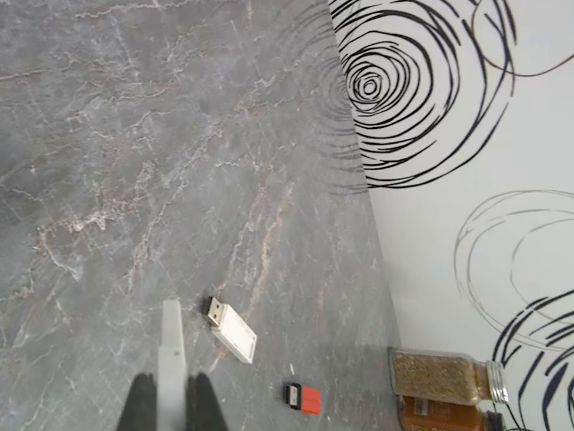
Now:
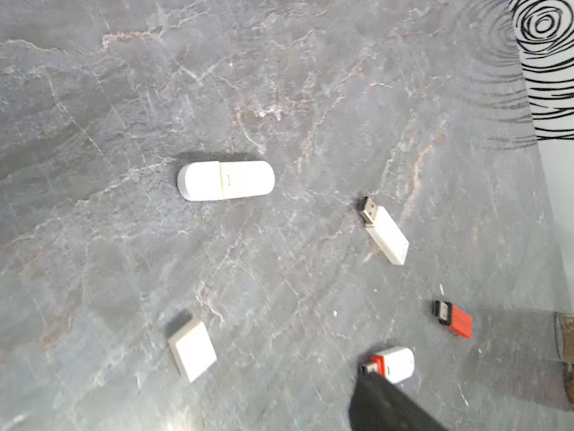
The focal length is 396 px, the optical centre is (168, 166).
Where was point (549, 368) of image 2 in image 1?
[385, 407]
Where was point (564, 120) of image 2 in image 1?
[387, 171]
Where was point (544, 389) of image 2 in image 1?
[383, 429]
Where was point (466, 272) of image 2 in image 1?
[313, 341]
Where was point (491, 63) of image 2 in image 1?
[331, 120]
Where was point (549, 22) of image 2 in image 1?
[373, 86]
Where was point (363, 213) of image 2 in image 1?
[208, 316]
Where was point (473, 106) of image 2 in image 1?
[315, 169]
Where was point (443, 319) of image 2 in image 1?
[293, 404]
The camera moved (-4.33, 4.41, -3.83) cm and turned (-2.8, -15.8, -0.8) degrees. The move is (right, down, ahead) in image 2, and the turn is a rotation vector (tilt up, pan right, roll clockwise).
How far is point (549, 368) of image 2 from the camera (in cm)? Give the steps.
Same point in image 1: (385, 407)
Lens distortion: small, but non-square pixels can throw off triangulation
Depth ≈ 43.7 cm
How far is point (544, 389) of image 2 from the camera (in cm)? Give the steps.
Same point in image 1: (383, 429)
Lens distortion: small, but non-square pixels can throw off triangulation
Depth ≈ 42.5 cm
